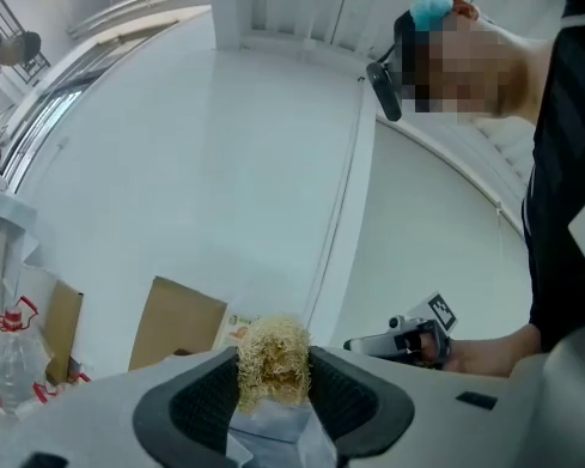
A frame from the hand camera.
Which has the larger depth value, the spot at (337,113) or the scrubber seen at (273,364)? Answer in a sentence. The spot at (337,113) sits farther back.
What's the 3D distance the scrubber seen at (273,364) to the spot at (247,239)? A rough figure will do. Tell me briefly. ~621 mm
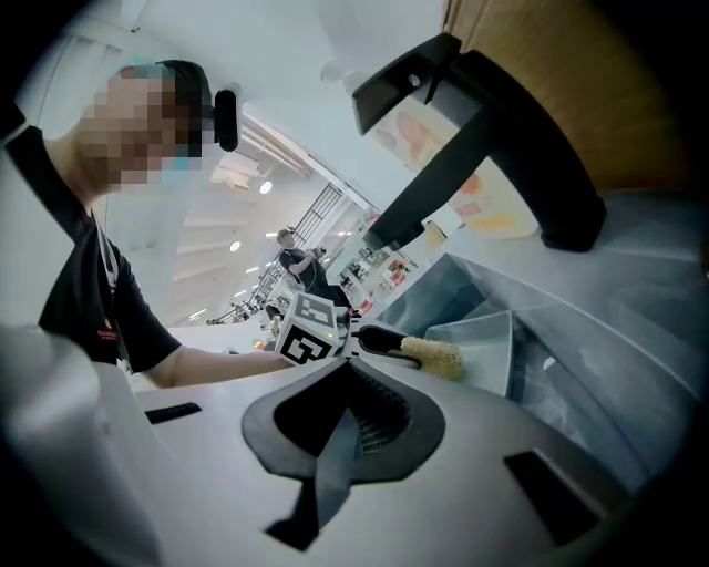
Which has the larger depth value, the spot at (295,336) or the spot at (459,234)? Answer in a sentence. The spot at (459,234) sits farther back.
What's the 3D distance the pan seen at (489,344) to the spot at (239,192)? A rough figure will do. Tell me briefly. ~6464 mm
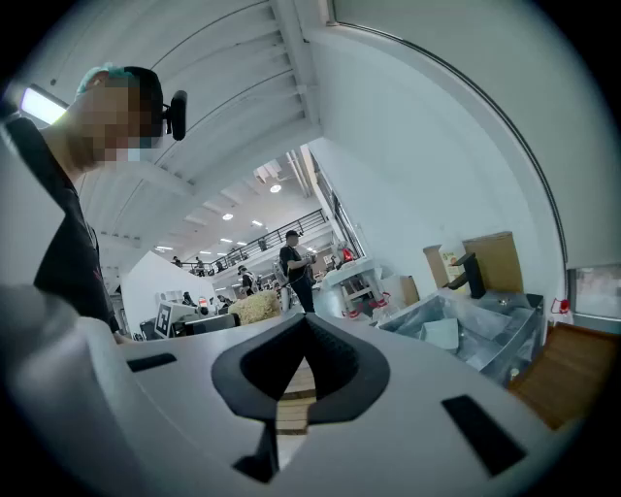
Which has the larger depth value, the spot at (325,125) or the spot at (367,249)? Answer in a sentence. The spot at (367,249) sits farther back.
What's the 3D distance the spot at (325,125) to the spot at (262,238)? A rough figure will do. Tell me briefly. ~5656 mm
